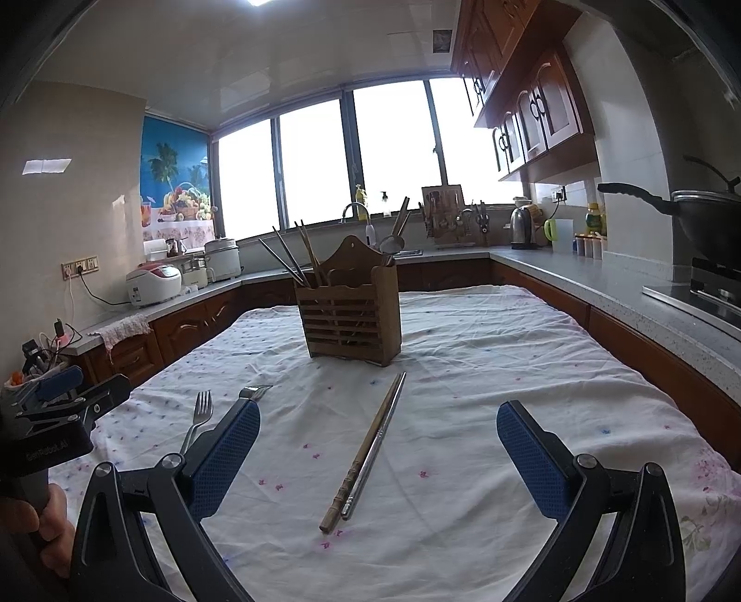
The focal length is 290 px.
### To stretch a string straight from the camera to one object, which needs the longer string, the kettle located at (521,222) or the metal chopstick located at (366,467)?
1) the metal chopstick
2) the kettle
2)

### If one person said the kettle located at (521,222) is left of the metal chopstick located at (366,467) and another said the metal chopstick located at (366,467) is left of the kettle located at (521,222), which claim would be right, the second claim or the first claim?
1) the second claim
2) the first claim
1)

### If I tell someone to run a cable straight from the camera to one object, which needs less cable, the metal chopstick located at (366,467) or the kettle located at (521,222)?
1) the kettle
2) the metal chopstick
2)

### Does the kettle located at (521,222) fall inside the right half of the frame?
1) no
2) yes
2)

